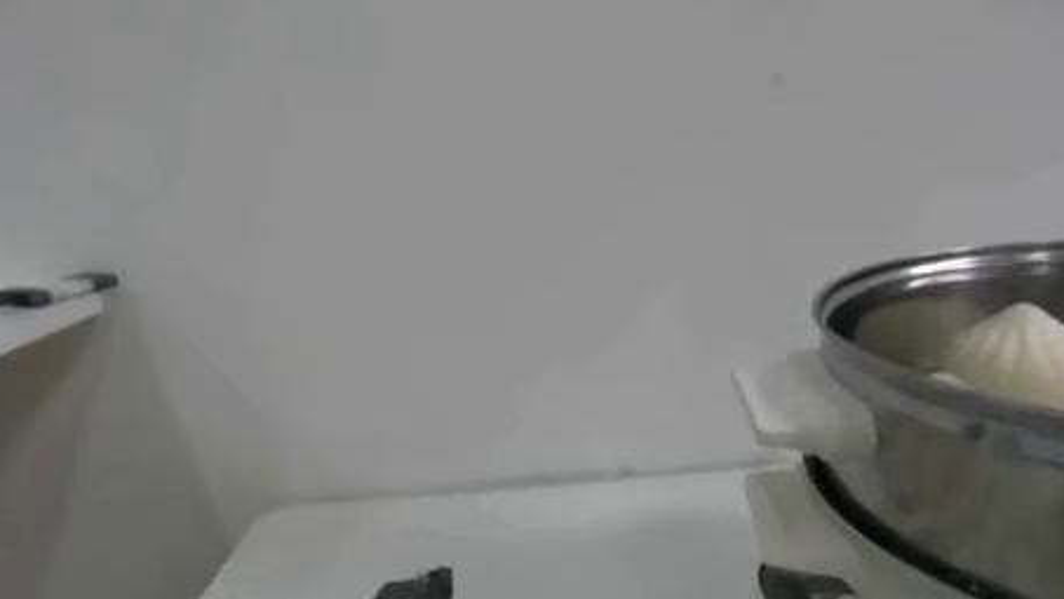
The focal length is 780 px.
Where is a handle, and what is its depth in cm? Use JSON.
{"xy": [804, 412], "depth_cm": 30.9}
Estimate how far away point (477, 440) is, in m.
0.696
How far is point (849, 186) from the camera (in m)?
0.613
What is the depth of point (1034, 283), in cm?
43.9
